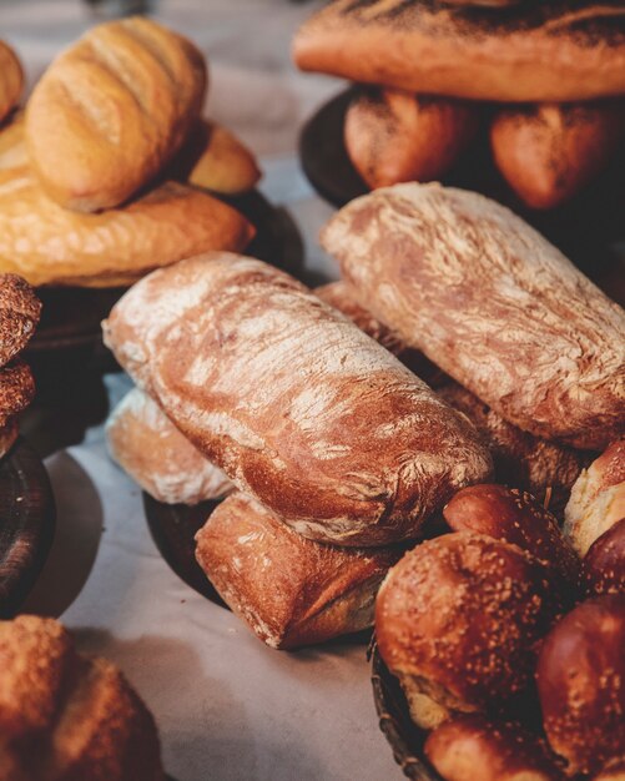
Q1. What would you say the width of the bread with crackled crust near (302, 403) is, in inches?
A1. That'd be about 4.5 inches.

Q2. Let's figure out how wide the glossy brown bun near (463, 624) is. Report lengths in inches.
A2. Close to 3.7 inches.

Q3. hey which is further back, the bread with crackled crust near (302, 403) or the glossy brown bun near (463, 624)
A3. It would be the bread with crackled crust.

